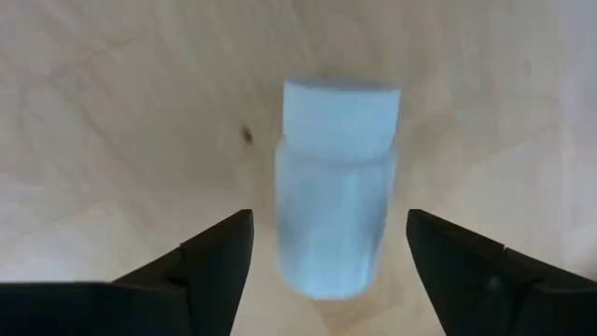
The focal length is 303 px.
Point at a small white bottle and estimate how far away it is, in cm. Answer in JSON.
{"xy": [336, 197], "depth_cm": 9.8}
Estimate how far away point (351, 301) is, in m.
0.17
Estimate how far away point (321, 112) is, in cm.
9.1
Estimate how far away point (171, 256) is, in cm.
6.9
